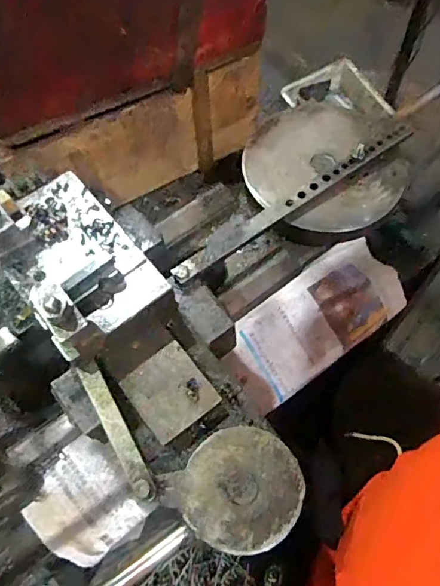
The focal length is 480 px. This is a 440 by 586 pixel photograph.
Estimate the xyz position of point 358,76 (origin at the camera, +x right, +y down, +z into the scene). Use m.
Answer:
(0.220, -0.340, 0.772)

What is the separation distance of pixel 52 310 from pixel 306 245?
0.305m

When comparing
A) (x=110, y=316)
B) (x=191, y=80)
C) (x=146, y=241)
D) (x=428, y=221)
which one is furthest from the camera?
(x=428, y=221)

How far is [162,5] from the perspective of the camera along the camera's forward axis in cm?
52.7

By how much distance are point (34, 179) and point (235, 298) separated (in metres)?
0.256

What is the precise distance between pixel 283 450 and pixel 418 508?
11.6cm

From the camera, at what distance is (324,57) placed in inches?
94.59

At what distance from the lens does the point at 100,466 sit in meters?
0.540

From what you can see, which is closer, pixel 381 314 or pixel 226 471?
pixel 226 471

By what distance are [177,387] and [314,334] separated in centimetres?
23.6

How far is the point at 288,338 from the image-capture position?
0.604 m

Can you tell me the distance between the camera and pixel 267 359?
596 millimetres

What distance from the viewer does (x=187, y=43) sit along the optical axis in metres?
0.572

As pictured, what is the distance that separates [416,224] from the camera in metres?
0.689

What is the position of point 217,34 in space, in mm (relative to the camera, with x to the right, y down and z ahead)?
(-2, -299, 582)

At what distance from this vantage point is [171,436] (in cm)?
41.6

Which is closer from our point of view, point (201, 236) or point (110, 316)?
point (110, 316)

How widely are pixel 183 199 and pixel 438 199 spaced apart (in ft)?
1.250

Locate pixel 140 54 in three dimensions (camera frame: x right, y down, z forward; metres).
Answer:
(-0.087, -0.262, 0.556)

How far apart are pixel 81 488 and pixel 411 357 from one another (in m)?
1.082

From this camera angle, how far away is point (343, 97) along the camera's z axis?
0.793m

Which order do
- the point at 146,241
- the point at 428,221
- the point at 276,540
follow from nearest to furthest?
the point at 276,540, the point at 146,241, the point at 428,221
